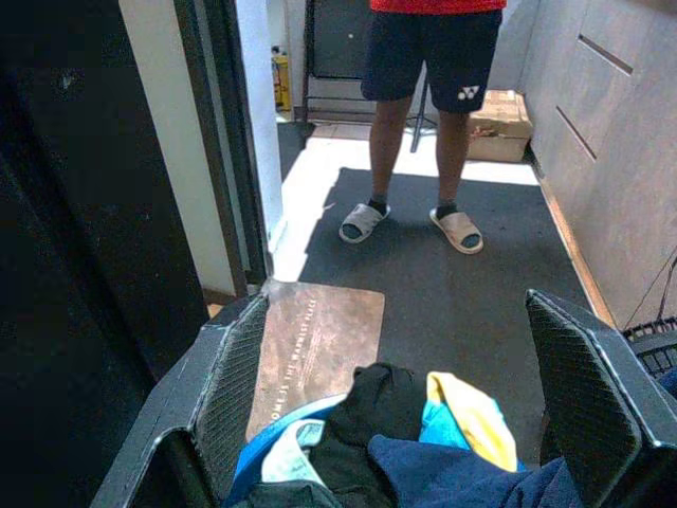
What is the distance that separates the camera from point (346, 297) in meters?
1.240

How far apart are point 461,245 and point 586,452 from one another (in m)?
1.369

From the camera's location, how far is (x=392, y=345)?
1.110 metres

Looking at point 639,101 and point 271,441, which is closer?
point 271,441

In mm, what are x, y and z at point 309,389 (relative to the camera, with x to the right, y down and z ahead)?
(-74, 312, 1008)

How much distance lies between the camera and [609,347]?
0.080m

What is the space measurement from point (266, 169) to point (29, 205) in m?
1.017

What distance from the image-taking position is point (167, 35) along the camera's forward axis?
2.716 feet

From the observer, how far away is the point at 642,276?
1.023 metres

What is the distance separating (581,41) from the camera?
1.464m

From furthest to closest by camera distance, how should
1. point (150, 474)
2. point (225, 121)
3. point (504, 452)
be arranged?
point (225, 121), point (504, 452), point (150, 474)

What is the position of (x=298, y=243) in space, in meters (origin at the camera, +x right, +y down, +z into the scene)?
(-0.141, -0.040, 1.437)

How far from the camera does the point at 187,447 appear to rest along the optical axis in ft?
0.229

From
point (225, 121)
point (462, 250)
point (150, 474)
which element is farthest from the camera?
point (462, 250)

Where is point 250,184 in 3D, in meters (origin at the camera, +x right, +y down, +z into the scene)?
(-0.232, -0.181, 1.099)

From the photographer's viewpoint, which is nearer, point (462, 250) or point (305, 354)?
point (305, 354)

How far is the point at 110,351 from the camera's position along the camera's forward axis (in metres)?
0.272

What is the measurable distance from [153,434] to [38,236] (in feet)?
0.605

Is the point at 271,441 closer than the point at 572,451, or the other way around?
the point at 572,451

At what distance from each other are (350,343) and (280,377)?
0.197 m

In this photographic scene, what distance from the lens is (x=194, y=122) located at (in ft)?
3.008

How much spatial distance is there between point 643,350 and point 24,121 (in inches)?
20.22

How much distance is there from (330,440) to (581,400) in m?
0.371
